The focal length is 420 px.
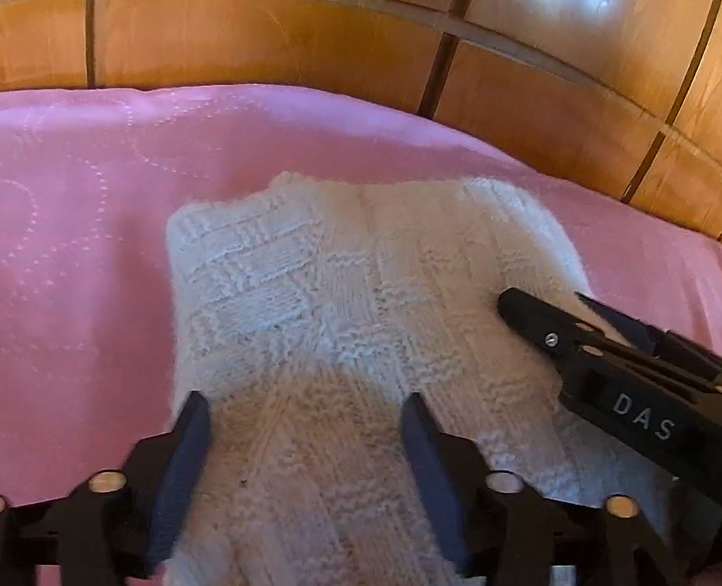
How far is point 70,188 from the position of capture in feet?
0.81

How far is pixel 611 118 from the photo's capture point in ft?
1.64

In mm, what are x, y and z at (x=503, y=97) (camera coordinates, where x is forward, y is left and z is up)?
(475, -188, 248)

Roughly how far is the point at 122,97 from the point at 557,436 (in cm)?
47.4

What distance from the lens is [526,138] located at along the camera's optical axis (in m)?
0.52

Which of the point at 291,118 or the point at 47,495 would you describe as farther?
the point at 291,118

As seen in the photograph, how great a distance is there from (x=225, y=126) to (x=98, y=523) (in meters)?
0.36

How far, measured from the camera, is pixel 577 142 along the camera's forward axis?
528mm

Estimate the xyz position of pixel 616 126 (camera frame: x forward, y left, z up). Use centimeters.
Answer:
(50.9, -39.1, 24.6)

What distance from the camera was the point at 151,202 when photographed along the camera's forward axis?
259 mm

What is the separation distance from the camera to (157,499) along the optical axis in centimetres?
7.1

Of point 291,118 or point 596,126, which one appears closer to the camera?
point 291,118

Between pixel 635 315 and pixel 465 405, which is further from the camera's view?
pixel 635 315

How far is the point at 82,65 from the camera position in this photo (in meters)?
0.36

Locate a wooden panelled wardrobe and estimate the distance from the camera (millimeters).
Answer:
(273, 34), 394 millimeters

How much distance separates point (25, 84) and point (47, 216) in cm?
31.9

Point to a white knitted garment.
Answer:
(341,313)

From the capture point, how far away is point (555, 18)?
1.306 feet

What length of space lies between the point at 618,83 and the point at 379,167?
0.41m
